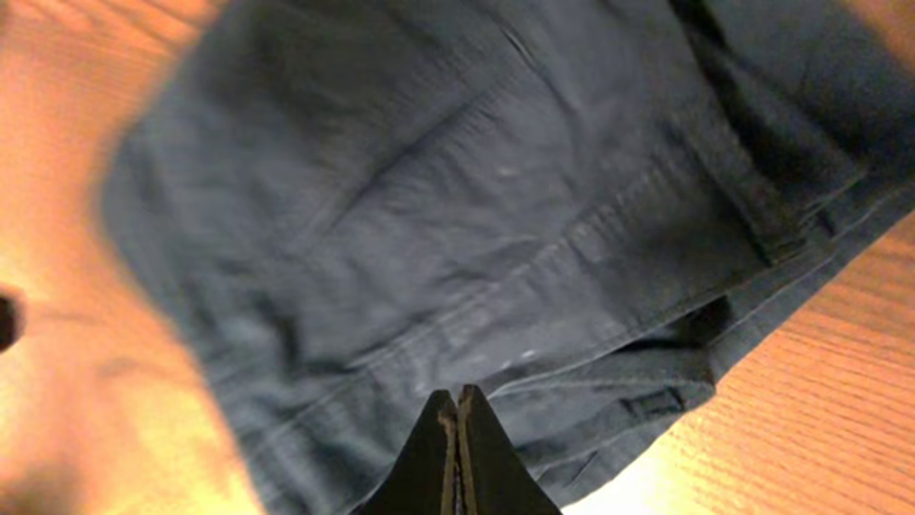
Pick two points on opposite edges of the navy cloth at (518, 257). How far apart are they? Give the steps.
Actual size: about 35.8 cm
Edge pixels: (125, 257), (851, 257)
Size in the image = 851 - 125 = 726 px
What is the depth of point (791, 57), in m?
0.157
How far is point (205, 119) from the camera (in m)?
0.252
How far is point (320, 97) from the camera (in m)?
0.221
